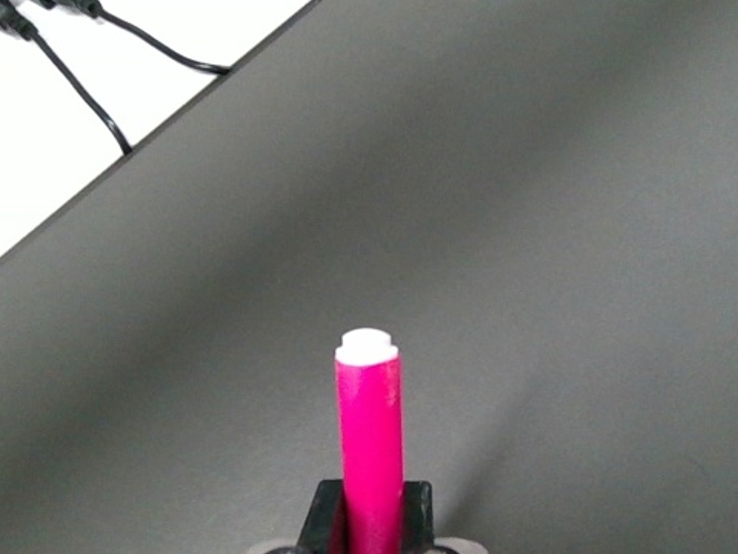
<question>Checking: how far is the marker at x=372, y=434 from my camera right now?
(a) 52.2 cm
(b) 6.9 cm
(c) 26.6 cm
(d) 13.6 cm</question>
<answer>d</answer>
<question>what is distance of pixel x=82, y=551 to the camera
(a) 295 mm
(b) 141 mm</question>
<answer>a</answer>
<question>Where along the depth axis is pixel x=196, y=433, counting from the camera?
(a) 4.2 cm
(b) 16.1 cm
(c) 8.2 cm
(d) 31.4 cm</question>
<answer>d</answer>
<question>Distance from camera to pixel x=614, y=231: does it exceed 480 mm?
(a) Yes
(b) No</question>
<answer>b</answer>
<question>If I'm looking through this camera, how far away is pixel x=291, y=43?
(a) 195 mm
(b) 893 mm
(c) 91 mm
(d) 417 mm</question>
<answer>d</answer>
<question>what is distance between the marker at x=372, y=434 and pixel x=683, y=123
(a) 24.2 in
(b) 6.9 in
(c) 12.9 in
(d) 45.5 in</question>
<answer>c</answer>
